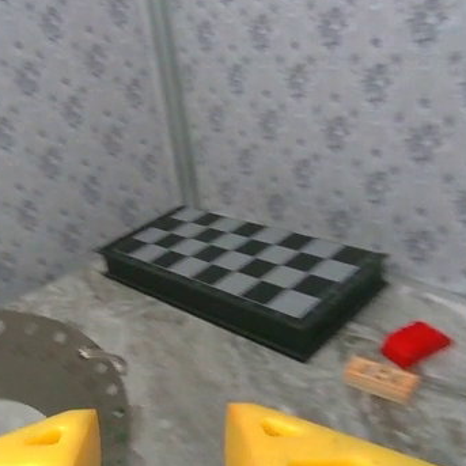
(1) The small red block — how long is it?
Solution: 56 mm
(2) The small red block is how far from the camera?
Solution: 514 mm
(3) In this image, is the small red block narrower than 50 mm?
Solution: yes
